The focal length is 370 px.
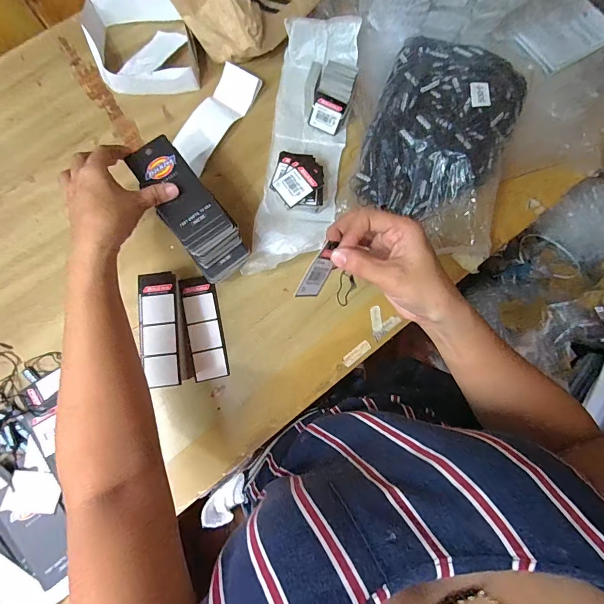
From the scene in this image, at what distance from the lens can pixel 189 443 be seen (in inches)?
15.79

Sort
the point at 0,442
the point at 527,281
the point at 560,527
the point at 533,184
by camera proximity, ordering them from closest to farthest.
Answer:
the point at 560,527 → the point at 0,442 → the point at 533,184 → the point at 527,281

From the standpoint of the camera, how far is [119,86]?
46.3 cm

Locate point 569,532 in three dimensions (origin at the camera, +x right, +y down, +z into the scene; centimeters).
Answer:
(13.0, 11.2, 17.8)

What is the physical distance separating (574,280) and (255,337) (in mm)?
659

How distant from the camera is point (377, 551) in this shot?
0.19 metres

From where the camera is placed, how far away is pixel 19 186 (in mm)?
456

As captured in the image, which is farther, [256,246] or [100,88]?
[100,88]

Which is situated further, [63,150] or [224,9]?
[63,150]

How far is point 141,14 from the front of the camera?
49.3 cm

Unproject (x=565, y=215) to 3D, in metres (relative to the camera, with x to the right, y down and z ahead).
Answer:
(0.516, -0.168, 0.717)

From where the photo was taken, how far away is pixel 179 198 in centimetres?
36.4

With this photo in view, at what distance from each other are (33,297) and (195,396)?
0.23 m

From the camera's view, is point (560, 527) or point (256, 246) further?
point (256, 246)

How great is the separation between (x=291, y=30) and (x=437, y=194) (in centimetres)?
27.5

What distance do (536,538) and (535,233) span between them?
724mm

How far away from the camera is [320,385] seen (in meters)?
0.42

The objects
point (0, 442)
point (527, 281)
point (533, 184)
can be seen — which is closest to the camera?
point (0, 442)

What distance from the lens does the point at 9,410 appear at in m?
0.40

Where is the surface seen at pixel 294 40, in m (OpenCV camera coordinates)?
(-0.009, -0.331, 0.464)

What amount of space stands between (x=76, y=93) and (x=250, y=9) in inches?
10.15

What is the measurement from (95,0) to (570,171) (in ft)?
2.11

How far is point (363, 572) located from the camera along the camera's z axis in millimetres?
181
